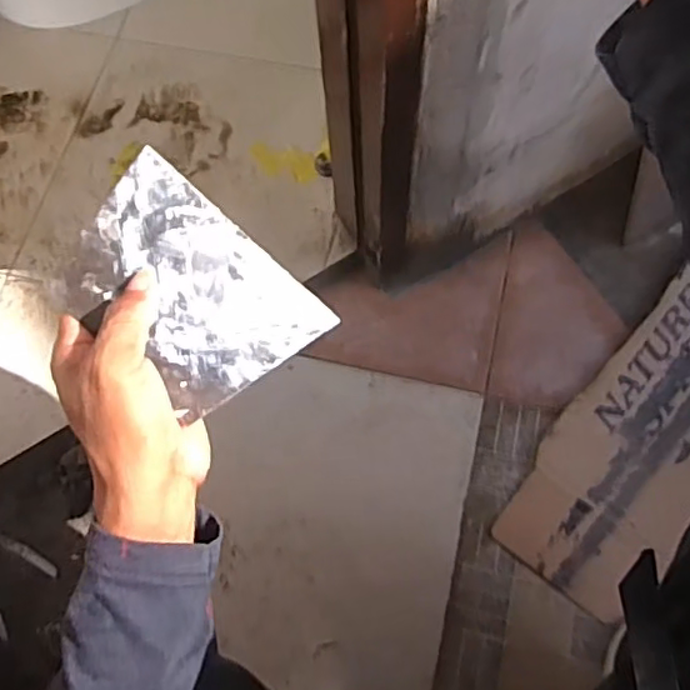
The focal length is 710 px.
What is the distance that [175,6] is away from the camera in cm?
111.6

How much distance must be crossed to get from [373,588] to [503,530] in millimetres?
166

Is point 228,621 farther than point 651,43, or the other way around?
point 228,621

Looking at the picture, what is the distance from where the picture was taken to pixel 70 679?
0.351 m

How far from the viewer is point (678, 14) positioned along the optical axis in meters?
0.293

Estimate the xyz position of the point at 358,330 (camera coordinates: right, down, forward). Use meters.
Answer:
(0.017, -0.018, 0.906)

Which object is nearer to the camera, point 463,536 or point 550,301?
point 463,536

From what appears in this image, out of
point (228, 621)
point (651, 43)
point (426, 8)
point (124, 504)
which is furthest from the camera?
point (228, 621)

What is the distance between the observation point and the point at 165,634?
0.361 meters

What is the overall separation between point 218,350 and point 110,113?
799 mm

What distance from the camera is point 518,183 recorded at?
2.901 feet

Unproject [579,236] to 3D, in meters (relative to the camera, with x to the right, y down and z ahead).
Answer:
(0.322, -0.149, 0.974)

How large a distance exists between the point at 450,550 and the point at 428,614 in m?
0.076

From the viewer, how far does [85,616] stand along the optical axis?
35.4 cm

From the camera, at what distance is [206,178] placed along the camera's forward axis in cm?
98.4

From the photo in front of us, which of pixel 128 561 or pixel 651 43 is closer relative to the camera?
pixel 651 43

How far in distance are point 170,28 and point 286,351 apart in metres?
0.924

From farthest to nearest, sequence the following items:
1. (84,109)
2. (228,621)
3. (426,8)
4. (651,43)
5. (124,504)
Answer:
1. (84,109)
2. (228,621)
3. (426,8)
4. (124,504)
5. (651,43)

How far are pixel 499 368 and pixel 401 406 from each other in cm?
13.8

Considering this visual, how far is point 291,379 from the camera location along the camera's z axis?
0.885 meters

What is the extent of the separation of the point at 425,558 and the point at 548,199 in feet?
1.704

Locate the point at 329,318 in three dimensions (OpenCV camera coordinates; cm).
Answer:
(-0.9, -1.5, 39.3)

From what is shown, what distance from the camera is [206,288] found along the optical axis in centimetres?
39.2
